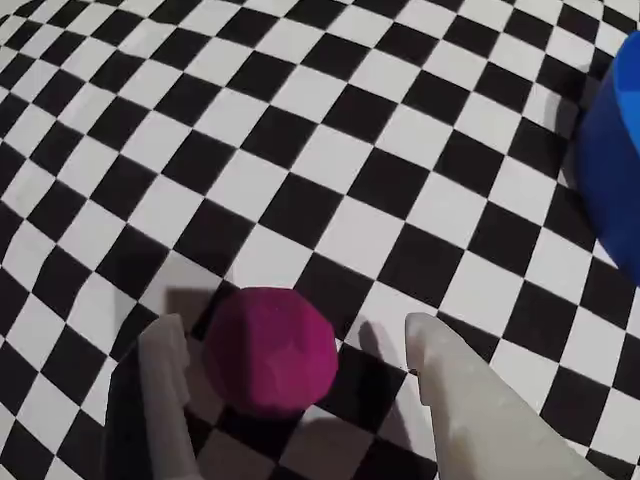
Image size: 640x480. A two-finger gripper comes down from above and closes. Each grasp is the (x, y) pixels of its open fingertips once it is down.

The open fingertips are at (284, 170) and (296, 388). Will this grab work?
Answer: No

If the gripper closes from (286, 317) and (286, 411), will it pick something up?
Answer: No

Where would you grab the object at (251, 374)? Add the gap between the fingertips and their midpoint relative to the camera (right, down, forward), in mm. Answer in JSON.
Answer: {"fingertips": [[194, 419], [358, 302]], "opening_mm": 56, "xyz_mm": [-22, 34, 142]}

